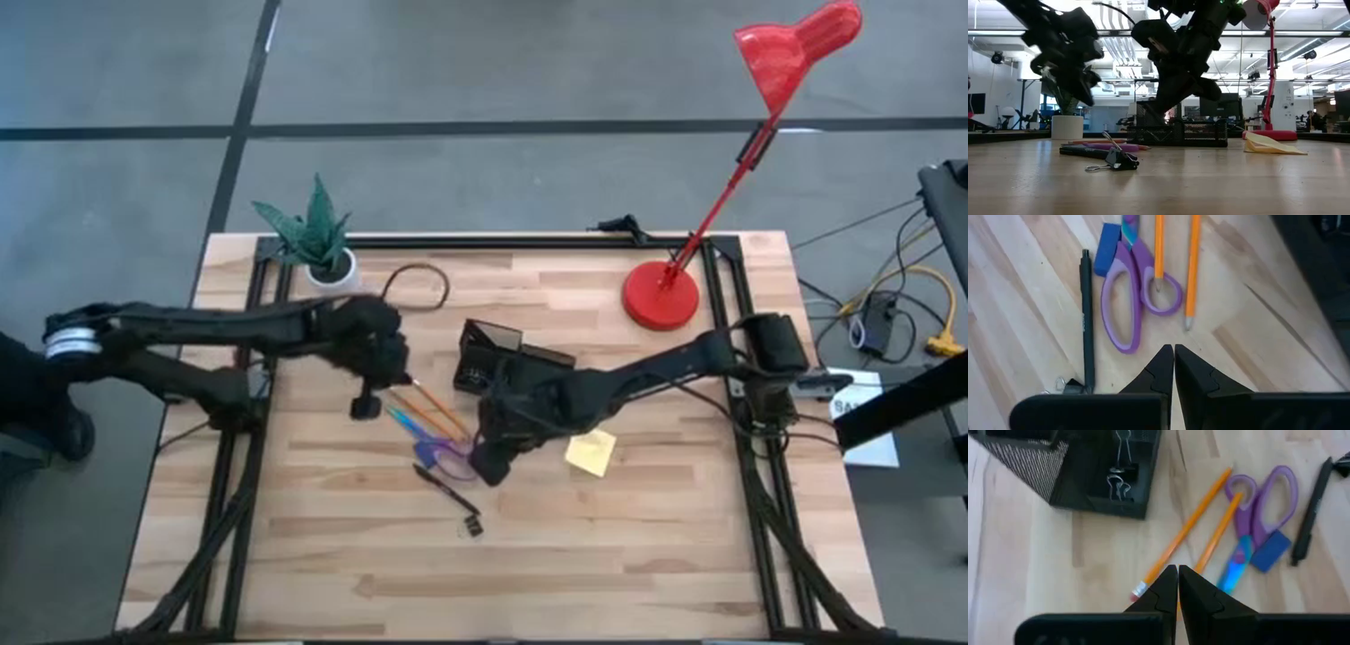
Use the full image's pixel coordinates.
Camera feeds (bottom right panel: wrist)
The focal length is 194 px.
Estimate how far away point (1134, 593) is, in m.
0.187
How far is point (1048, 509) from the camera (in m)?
0.214
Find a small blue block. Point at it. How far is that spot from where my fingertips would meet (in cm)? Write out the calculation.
Where the fingertips would meet: pixel (1179, 573), depth ≈ 11.0 cm
Small blue block: pixel (1270, 551), depth ≈ 19.3 cm
Ahead = object depth - fingertip depth = 19.3 - 11.0 = 8.3 cm
Right of the fingertips ≈ 10.1 cm
Down from the fingertips ≈ -0.7 cm
Straight-line distance = √(ahead² + right² + down²) = √(8.3² + 10.1² + (-0.7)²) = 13.1 cm
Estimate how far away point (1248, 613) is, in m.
0.057
